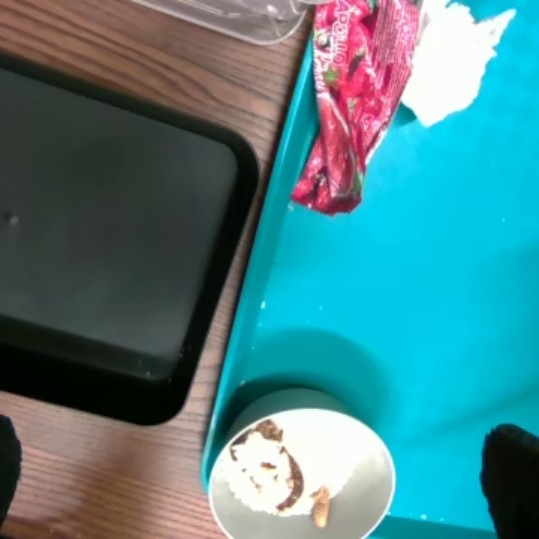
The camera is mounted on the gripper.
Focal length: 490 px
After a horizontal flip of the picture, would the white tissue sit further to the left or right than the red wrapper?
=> Left
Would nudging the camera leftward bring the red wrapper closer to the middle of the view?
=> No
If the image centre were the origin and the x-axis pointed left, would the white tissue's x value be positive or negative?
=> Negative
